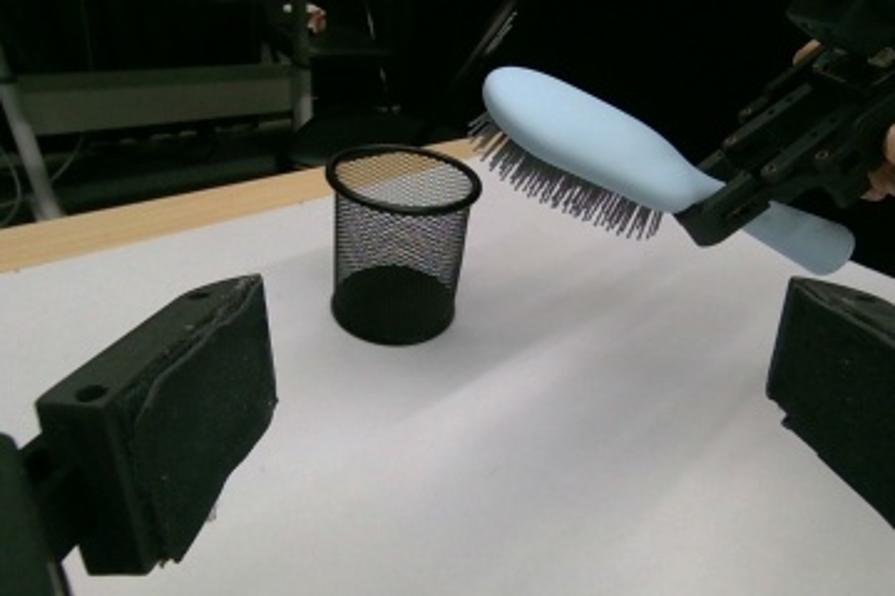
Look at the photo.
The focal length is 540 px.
<question>If I'm looking through this camera, how far away is the cup at (403, 187)?</question>
<answer>14.1 inches.</answer>
<question>Report the depth value at the light blue hairbrush at (578, 155).</question>
<answer>10.0 inches.</answer>
<question>Not the length, the width: how wide is the cup at (403, 187)?</question>
<answer>2.9 inches.</answer>
<question>need distance the light blue hairbrush at (578, 155) to the cup at (403, 187)</question>
<answer>5.7 inches.</answer>
